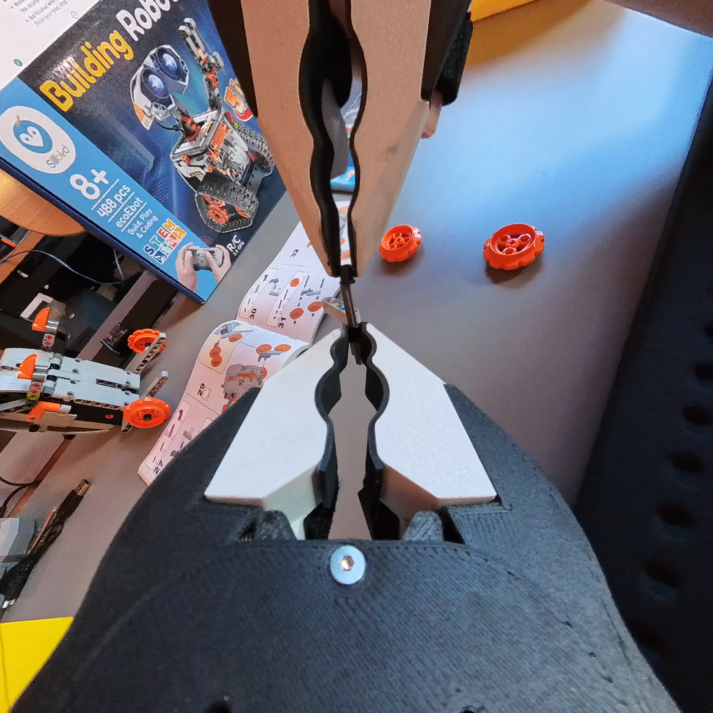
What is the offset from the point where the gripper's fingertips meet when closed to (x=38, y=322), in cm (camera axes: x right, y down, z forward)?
(-30.4, -1.8, 13.4)

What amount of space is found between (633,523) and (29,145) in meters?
0.474

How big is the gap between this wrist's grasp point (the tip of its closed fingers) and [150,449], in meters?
0.291

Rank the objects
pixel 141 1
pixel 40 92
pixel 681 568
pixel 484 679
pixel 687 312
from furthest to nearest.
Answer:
pixel 141 1 > pixel 40 92 > pixel 687 312 > pixel 681 568 > pixel 484 679

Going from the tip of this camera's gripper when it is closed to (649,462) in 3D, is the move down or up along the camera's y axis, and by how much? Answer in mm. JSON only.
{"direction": "down", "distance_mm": 60}

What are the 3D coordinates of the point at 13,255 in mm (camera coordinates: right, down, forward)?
(-1255, -370, 1095)

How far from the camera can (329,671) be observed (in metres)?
0.040

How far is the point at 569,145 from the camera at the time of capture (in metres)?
0.250

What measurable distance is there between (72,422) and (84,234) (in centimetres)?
139.6

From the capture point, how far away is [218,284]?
408 millimetres

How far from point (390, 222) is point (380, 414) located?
271mm

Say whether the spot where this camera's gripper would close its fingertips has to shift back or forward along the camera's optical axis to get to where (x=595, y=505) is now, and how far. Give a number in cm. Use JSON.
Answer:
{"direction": "back", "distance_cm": 2.0}

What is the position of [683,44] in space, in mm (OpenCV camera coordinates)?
(267, -255, 244)

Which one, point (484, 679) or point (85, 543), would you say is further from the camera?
point (85, 543)

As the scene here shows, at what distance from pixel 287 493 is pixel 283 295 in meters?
0.278

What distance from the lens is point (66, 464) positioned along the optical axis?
1.214 feet

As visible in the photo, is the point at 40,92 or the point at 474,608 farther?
the point at 40,92

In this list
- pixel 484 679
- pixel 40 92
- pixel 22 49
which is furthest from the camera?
pixel 22 49

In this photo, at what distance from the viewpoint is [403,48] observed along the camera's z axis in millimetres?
94

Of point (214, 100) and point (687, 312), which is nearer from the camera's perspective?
point (687, 312)

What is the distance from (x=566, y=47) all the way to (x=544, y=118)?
11.2cm

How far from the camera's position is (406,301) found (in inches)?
9.96

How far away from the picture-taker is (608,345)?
17.3cm

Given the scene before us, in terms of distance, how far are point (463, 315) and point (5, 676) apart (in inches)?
15.28

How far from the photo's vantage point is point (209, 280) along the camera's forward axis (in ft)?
1.295

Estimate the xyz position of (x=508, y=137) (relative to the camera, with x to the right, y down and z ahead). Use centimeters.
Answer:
(14.6, -21.1, 28.7)

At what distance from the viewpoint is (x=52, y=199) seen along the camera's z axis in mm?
269
